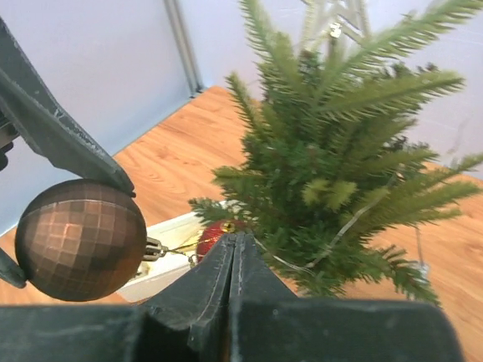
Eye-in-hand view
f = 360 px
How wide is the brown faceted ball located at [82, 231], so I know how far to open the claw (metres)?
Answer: 0.044 m
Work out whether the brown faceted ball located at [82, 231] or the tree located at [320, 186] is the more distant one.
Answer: The tree
